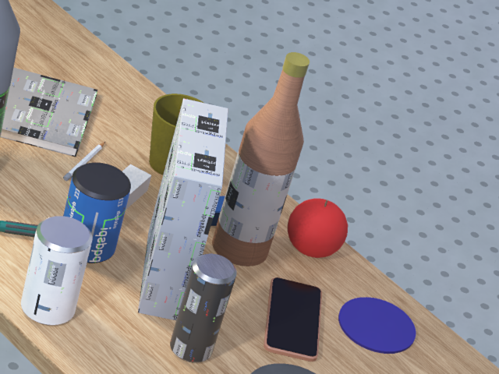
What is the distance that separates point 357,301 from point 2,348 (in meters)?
1.143

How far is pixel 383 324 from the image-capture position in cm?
216.7

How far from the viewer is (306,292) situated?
217.4cm

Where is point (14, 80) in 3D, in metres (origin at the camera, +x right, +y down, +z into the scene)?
(-0.331, -0.150, 2.385)

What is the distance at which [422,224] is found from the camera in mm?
3794

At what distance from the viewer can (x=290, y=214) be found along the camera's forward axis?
2.240 m

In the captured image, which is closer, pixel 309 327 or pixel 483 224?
pixel 309 327

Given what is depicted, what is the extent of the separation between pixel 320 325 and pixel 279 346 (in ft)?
0.254

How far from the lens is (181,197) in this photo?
1.971 metres

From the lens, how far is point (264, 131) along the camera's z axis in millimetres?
2090

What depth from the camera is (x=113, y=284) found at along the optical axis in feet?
6.921

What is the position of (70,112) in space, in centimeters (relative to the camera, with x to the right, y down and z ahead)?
(-24.9, -10.4, 235.6)

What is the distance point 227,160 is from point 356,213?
1415 mm

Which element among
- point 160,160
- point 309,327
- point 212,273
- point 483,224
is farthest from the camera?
point 483,224

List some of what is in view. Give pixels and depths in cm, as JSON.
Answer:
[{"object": "box", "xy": [183, 206], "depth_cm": 197.9}, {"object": "can", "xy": [203, 308], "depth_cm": 197.3}]

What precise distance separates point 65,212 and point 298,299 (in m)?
0.317

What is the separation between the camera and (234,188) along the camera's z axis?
2149 mm

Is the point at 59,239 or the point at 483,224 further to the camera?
the point at 483,224
